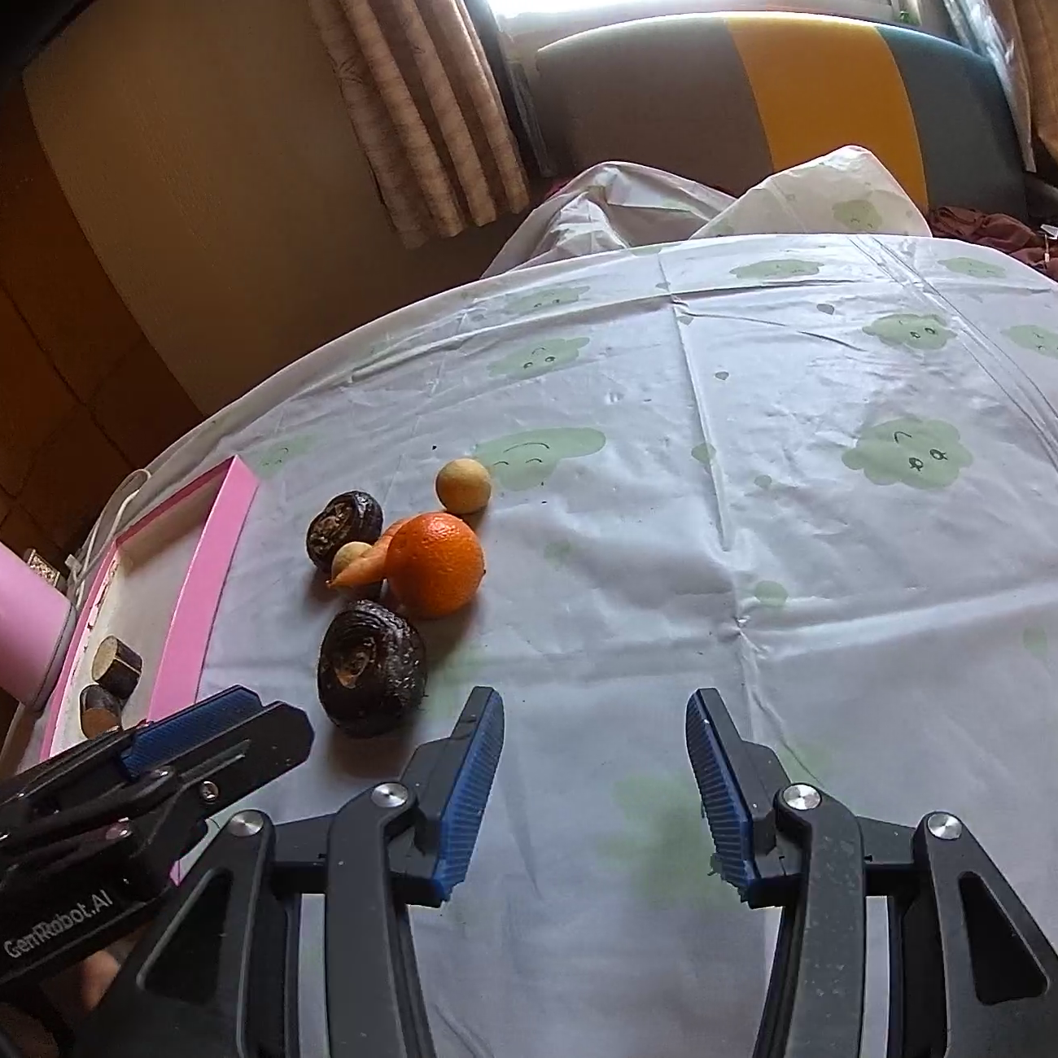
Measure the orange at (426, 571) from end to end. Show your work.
True span ≈ 3.8 cm
Opposite edges: (398, 600), (470, 529)
Span in pixels = √((470 - 398)² + (600 - 529)²) = 101 px
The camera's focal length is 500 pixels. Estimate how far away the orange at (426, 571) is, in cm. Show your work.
Depth = focal length × true span / span in pixels = 500 × 3.8 / 101 = 18.8 cm
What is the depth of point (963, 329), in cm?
22.6
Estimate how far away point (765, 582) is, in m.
0.165
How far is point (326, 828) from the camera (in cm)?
6.9
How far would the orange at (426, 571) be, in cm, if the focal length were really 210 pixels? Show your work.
Depth = focal length × true span / span in pixels = 210 × 3.8 / 101 = 7.9 cm
